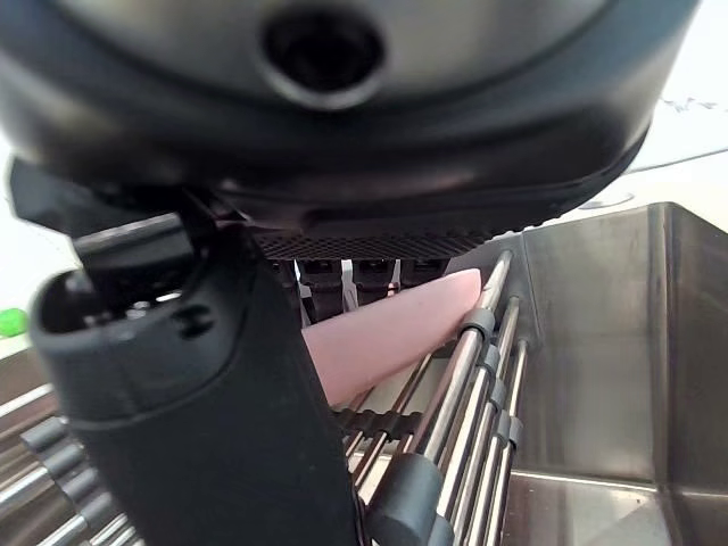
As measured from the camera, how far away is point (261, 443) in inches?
2.23

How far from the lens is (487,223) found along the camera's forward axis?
0.217 feet

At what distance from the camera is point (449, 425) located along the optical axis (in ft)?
0.339

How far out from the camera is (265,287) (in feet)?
0.211

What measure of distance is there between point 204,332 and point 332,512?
4.6 centimetres

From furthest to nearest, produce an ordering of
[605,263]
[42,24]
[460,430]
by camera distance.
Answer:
[605,263] > [460,430] > [42,24]

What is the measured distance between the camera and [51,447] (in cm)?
19.8

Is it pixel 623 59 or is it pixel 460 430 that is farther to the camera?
pixel 460 430

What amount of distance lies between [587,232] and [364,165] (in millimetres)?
232

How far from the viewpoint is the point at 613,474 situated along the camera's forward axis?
11.93 inches

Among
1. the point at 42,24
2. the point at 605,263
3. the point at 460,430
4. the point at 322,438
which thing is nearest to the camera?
the point at 42,24

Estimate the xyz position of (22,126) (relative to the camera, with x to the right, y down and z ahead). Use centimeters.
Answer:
(-4.4, -2.1, 4.4)

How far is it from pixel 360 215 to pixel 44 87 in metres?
0.044

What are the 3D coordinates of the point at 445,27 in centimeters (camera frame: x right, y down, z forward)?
(1.0, -3.0, 3.9)

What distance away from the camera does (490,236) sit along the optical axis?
75 mm

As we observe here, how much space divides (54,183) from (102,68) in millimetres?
22

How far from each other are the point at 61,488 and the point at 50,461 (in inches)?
0.68

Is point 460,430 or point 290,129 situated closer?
point 290,129

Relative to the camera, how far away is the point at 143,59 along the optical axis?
4.0 cm

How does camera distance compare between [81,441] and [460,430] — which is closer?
[81,441]

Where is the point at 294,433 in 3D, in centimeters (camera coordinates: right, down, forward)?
(-1.2, 2.6, 6.1)

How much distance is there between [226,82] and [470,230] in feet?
0.163

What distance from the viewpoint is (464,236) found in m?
0.077
